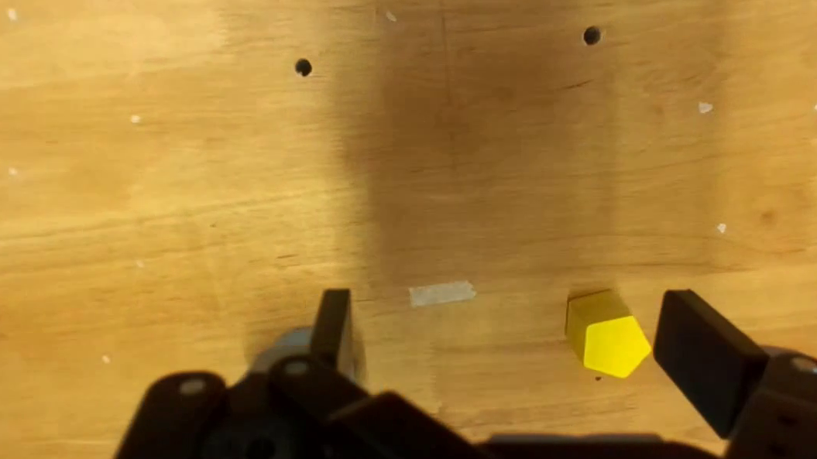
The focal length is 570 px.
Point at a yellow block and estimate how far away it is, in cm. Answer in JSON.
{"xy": [606, 337], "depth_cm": 33.1}
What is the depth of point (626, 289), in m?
0.353
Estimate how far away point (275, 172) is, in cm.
33.8
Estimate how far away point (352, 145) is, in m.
0.332
